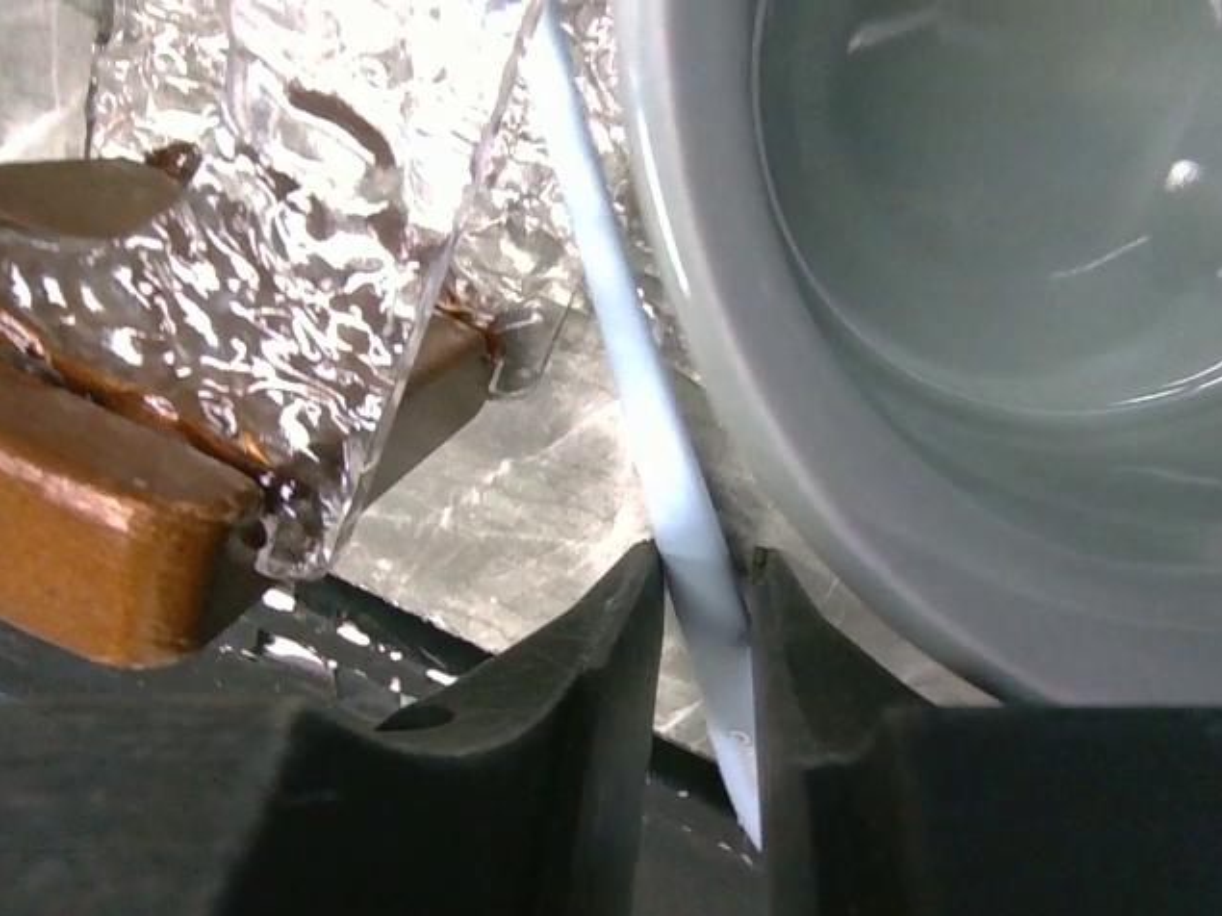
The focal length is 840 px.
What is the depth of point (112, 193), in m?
0.104
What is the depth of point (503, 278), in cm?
13.6
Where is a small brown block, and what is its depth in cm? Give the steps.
Location: (72, 514)
Opposite edges: (7, 620), (103, 410)
Apparent size = √((103 - 7)² + (620 - 410)²) = 231 px
Actual size ≈ 2.0 cm
Distance from the camera = focal length · actual size / apparent size = 840 · 2.0 / 231 = 7.3 cm
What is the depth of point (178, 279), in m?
0.073
